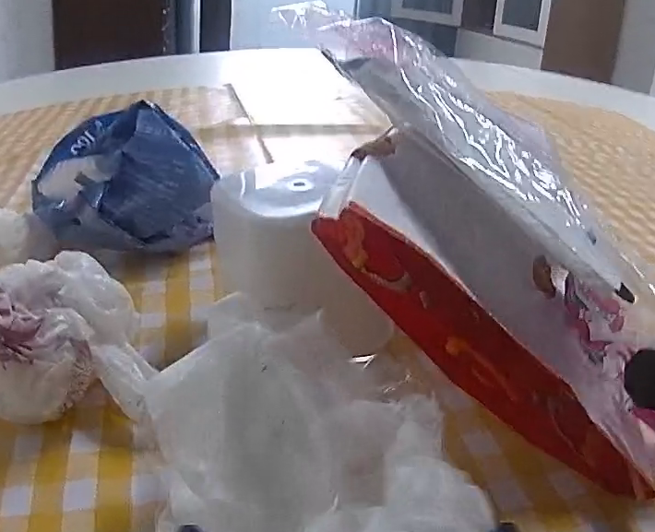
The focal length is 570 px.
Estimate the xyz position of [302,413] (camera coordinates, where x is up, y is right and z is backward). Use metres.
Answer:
(-0.030, -0.005, -0.115)

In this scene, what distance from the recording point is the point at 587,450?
13.8 centimetres

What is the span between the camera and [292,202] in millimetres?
181

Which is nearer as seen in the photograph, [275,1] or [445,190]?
[445,190]

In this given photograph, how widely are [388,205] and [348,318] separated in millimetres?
65

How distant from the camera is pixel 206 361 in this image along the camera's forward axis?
0.424 ft

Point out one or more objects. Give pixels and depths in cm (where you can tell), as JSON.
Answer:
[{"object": "blue wrapper", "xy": [129, 182], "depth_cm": 25.5}, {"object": "crumpled clear plastic bag", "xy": [328, 519]}, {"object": "white paper roll", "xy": [277, 234], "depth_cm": 17.5}, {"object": "small knotted white bag", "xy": [34, 333], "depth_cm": 15.1}]

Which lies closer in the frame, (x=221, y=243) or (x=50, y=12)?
(x=221, y=243)

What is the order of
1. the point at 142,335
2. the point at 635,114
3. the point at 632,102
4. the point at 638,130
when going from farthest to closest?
the point at 632,102
the point at 635,114
the point at 638,130
the point at 142,335

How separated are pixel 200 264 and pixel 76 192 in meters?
0.074

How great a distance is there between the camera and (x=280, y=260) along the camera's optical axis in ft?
0.582

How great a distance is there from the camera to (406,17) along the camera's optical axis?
3326mm

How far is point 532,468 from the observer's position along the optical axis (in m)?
0.160

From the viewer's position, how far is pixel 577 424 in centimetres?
13.5

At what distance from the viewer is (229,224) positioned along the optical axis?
0.185 m

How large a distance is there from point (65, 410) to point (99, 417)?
0.55 inches

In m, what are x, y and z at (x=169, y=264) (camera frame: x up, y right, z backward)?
(0.003, -0.074, -0.263)

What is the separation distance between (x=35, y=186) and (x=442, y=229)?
0.231 m
